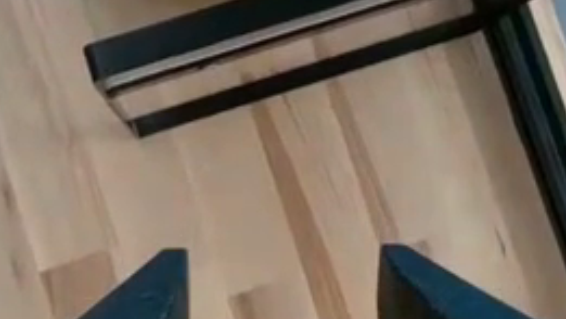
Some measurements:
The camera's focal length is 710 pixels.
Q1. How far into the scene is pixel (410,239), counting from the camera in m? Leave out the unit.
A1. 0.395

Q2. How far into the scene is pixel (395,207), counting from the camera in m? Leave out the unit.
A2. 0.395

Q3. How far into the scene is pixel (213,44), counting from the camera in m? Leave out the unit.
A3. 0.205

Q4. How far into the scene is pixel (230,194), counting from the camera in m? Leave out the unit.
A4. 0.381

